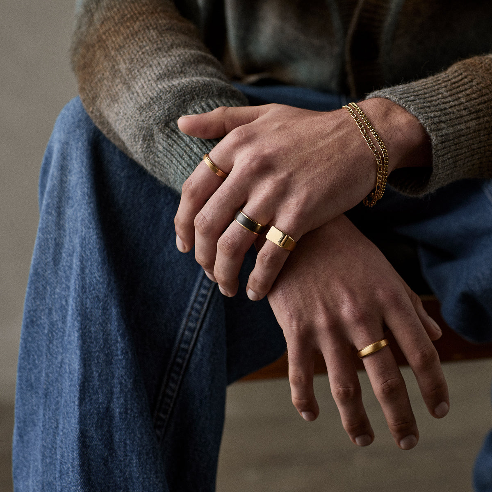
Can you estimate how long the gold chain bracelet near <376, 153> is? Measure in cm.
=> The actual length of the gold chain bracelet near <376, 153> is close to 6.4 cm.
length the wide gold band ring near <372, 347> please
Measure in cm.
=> Measured along its longest side, the wide gold band ring near <372, 347> is about 2.1 cm.
